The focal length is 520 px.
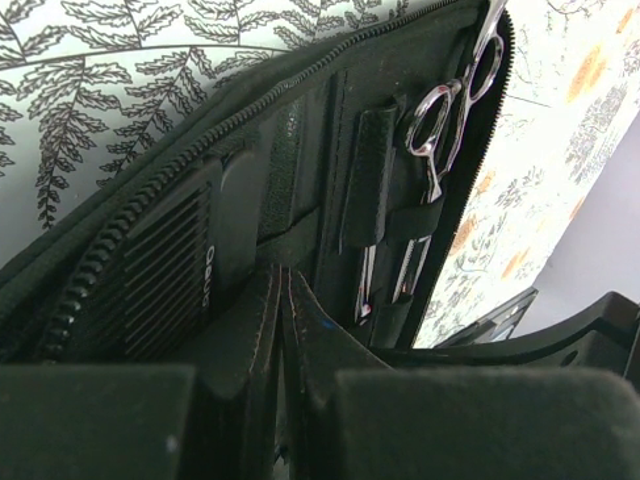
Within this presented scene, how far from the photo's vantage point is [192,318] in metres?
0.114

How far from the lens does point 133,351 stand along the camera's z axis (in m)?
0.097

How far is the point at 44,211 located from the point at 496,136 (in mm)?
240

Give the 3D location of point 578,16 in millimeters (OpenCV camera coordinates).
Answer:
(140, -121, 282)

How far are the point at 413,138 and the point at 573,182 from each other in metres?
0.447

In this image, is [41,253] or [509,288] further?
[509,288]

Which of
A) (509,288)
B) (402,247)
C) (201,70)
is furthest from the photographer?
(509,288)

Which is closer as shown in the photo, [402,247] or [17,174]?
[17,174]

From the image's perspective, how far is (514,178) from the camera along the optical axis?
0.355m

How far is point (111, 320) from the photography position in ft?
0.287

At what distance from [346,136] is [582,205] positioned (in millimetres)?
680

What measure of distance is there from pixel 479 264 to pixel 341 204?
0.903 ft

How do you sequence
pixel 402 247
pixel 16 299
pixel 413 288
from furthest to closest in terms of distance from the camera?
pixel 413 288, pixel 402 247, pixel 16 299

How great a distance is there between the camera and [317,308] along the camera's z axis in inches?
4.36

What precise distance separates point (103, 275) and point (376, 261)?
0.140 metres

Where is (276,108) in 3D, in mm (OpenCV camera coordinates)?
(-9, -28, 110)

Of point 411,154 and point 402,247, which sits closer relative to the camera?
point 411,154

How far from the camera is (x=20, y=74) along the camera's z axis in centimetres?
7.8

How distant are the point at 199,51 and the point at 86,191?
0.120 feet

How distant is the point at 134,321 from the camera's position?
94mm

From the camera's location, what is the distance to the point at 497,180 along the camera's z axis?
1.073ft

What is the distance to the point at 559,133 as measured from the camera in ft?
1.281

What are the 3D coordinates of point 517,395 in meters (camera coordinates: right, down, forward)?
(0.013, 0.010, 0.034)
